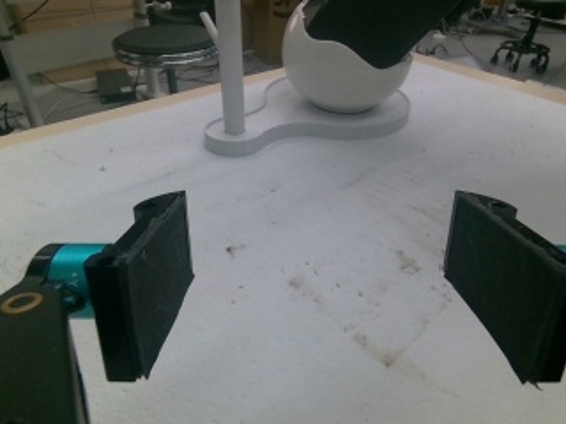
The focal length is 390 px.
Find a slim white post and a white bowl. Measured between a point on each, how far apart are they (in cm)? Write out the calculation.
Slim white post: pixel (234, 101), depth ≈ 34.6 cm
White bowl: pixel (345, 85), depth ≈ 36.9 cm
Offset in the image plane ≈ 10.6 cm
Depth offset = 36.9 − 34.6 = 2.3 cm
Total distance = √(offset in the image plane² + depth offset²) = √(10.6² + 2.3²) = 10.8 cm
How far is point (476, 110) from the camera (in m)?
0.47
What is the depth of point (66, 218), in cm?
27.6
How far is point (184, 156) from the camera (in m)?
0.35
